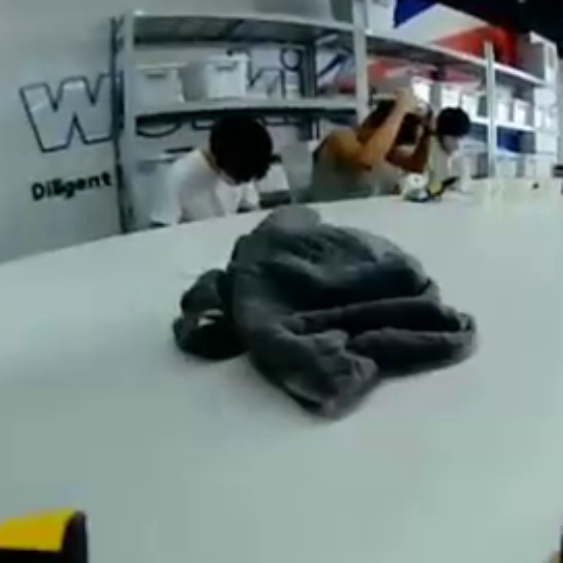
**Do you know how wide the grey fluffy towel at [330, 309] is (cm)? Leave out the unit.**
20.3

